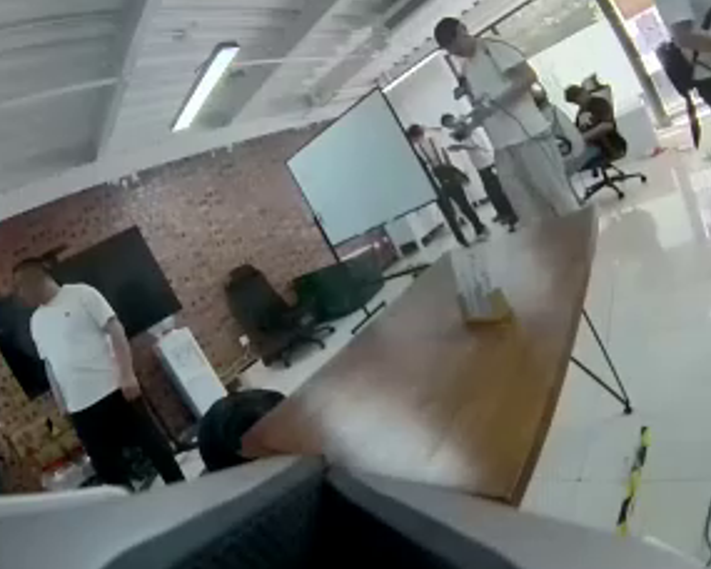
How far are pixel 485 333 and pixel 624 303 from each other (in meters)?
1.580

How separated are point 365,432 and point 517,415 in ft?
0.799

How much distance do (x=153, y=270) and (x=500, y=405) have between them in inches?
101.21

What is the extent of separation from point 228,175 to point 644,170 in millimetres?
4597

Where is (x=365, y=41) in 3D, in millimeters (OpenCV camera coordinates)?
(170, -3013, 4137)

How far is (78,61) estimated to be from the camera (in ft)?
6.320

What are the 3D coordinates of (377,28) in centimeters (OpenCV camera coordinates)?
(31.4, -300.0, 387.3)

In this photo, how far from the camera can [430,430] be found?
0.518m

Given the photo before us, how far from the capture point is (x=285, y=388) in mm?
2997

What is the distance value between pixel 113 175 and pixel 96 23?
167.3 centimetres

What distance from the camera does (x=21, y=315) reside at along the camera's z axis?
1872mm

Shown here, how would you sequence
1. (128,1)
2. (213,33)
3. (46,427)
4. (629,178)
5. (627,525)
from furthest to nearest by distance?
(629,178) > (213,33) > (46,427) > (128,1) > (627,525)

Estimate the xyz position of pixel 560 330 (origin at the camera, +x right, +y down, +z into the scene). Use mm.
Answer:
(325, 75, 566)

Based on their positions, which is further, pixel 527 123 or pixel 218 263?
pixel 218 263

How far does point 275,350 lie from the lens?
373.5cm

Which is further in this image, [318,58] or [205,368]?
[318,58]

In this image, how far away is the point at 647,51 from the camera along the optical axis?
3.615 metres

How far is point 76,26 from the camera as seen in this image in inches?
64.35

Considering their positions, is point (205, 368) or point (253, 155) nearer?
point (205, 368)

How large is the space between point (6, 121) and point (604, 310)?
4061mm

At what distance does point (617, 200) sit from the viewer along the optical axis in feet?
10.246

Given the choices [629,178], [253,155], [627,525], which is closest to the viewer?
[627,525]

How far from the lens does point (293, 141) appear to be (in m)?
4.736
